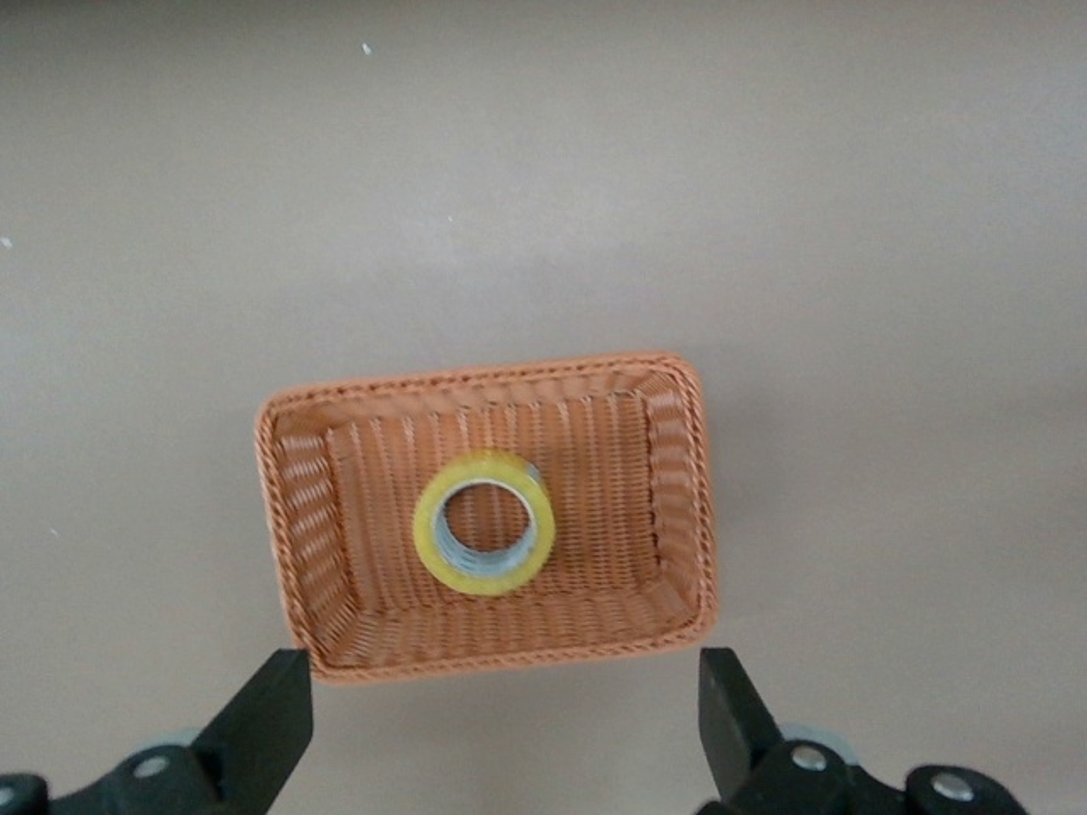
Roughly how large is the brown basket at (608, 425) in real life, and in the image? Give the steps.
Physical size ≈ 34.1 cm
Opposite edges: (273, 540), (709, 495)
Apparent size = √((709 - 273)² + (540 - 495)²) = 438 px
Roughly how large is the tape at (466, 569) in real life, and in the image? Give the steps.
Physical size ≈ 11.6 cm
Opposite edges: (484, 450), (484, 595)
Apparent size = 595 - 450 = 145 px
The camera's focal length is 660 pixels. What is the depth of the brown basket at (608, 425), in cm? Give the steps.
Depth = focal length × physical size / apparent size = 660 × 34.1 / 438 = 51.4 cm
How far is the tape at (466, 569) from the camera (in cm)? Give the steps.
Depth = focal length × physical size / apparent size = 660 × 11.6 / 145 = 52.8 cm
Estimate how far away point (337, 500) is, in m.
0.56
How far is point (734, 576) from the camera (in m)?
0.59
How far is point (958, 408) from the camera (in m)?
0.57
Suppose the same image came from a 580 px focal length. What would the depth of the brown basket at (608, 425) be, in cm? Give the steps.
Depth = focal length × physical size / apparent size = 580 × 34.1 / 438 = 45.2 cm
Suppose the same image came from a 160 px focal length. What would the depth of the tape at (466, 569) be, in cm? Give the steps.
Depth = focal length × physical size / apparent size = 160 × 11.6 / 145 = 12.8 cm
